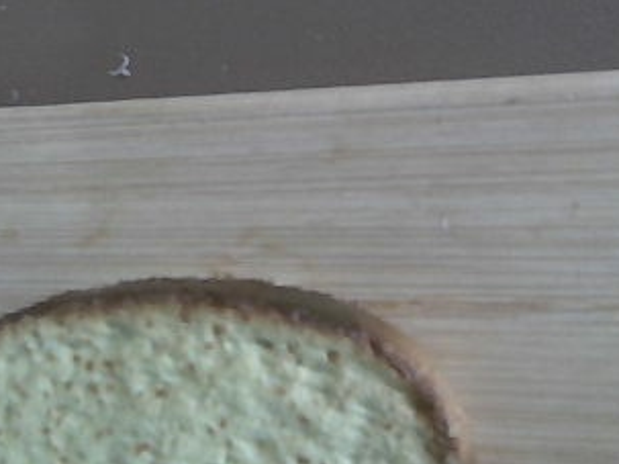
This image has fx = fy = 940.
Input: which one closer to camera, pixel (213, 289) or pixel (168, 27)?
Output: pixel (213, 289)
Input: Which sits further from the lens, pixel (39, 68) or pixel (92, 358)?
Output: pixel (39, 68)
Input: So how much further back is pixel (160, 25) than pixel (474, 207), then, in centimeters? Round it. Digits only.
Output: 3
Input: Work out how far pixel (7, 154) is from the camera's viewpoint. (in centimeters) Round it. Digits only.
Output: 18
